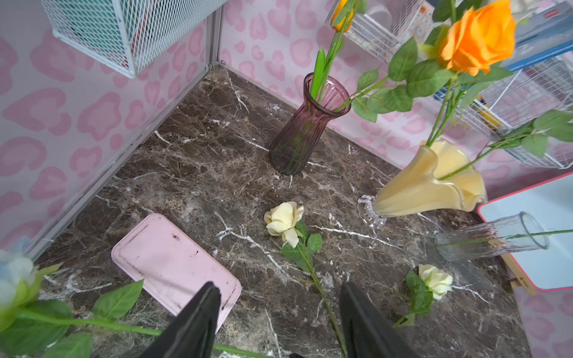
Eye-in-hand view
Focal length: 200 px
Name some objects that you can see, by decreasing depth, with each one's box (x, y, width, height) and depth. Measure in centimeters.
clear glass vase: [435, 212, 115, 49]; 47.2 cm
white rose: [418, 265, 35, 35]; 47.2 cm
purple glass vase: [269, 73, 82, 102]; 45.6 cm
white rose: [264, 202, 40, 46]; 40.4 cm
yellow ruffled vase: [358, 140, 129, 89]; 38.6 cm
white wire basket: [326, 0, 99, 64]; 35.5 cm
pink tray: [111, 213, 130, 118]; 32.0 cm
orange rose: [439, 0, 76, 76]; 19.8 cm
white wire basket: [42, 0, 184, 78]; 19.8 cm

